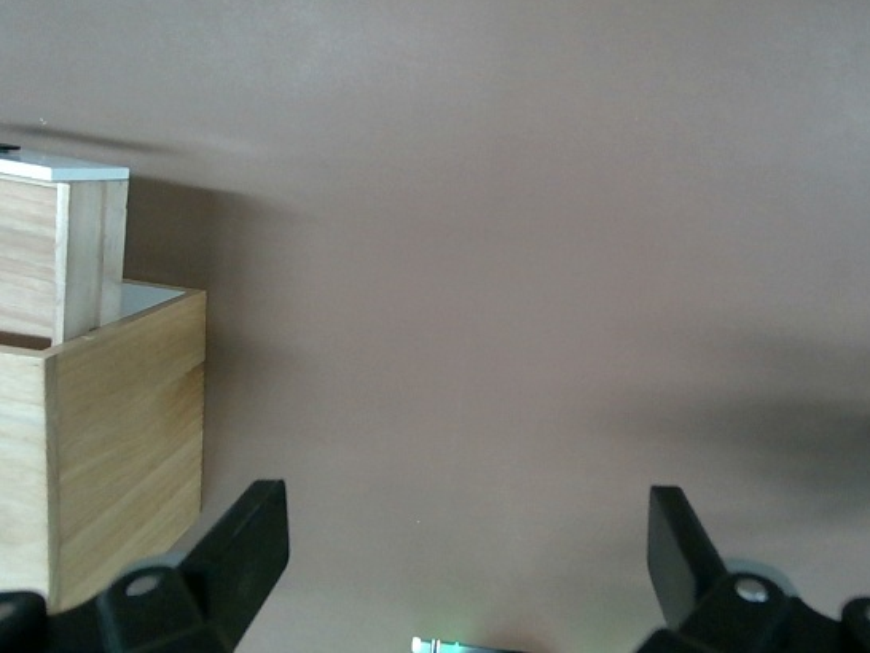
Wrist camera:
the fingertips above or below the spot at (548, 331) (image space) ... Below
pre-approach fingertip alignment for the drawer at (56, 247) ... Left 12.0 inches and up 1.8 inches
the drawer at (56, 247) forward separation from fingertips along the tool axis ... 10.6 inches
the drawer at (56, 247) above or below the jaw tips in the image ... Above
